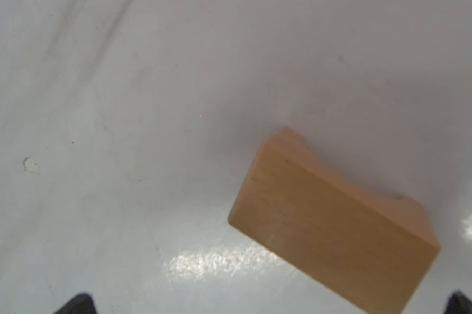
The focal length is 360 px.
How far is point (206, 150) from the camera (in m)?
0.15
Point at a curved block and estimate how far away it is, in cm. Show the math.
Pixel: (332, 227)
Edge pixels: (250, 168), (423, 277)
Span in pixels = √((423 - 250)² + (277 - 168)²) = 204 px
Real span ≈ 5.8 cm
Depth = focal length × real span / span in pixels = 360 × 5.8 / 204 = 10.2 cm
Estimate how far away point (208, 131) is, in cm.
14.7
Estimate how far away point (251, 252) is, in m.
0.15
